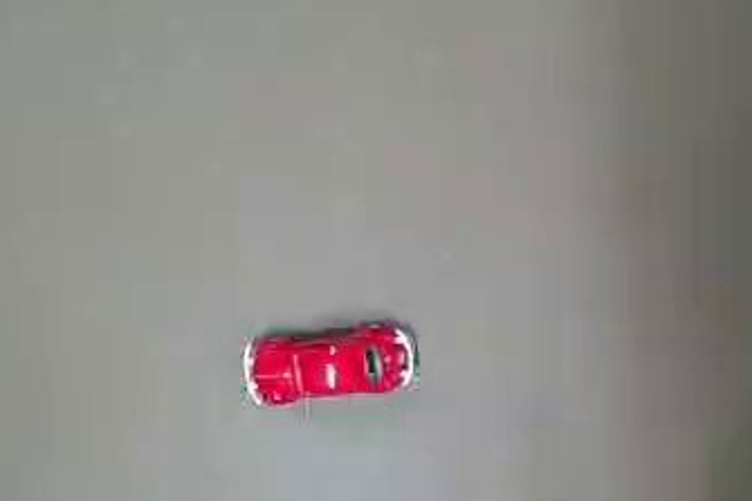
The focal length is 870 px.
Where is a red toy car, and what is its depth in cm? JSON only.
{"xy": [369, 358], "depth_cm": 58.9}
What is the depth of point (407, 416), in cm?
62.5
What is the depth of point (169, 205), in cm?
60.4
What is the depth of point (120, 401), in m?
0.624
